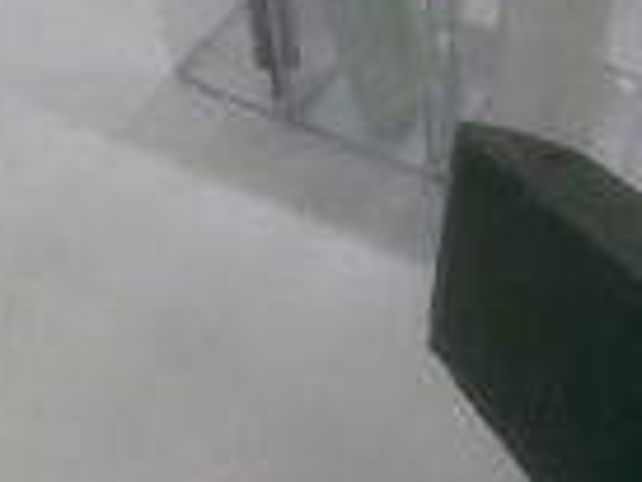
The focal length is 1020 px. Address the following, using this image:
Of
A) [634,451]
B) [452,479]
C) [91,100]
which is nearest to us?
[634,451]

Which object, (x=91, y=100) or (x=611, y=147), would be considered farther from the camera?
(x=91, y=100)

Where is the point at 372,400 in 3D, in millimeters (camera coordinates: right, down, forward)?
(9, 33, 230)

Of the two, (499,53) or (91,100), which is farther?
(91,100)

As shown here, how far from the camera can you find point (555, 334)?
9.0 centimetres

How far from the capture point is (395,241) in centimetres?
25.7

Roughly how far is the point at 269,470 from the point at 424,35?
0.323 feet

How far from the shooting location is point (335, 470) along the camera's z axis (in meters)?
0.22

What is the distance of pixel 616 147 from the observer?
0.23 meters

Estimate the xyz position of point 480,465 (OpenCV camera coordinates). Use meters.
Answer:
(0.029, 0.044, 0.221)

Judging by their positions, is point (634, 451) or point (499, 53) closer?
point (634, 451)

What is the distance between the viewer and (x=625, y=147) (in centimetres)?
23.0

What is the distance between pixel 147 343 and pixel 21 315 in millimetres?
34

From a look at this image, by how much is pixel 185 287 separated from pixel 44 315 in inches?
1.39

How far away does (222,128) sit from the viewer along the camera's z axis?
28.5cm

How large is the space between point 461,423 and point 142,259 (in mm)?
83

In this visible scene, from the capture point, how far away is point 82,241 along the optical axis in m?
0.26

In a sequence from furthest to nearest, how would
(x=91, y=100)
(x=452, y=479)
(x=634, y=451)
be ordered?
(x=91, y=100) > (x=452, y=479) > (x=634, y=451)

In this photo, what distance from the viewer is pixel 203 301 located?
248 mm

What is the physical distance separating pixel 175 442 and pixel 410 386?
0.05 m

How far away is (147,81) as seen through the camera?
11.76 inches

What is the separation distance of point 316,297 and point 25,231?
7.9 centimetres

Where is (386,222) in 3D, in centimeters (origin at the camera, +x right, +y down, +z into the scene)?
(1.5, -0.5, 26.1)
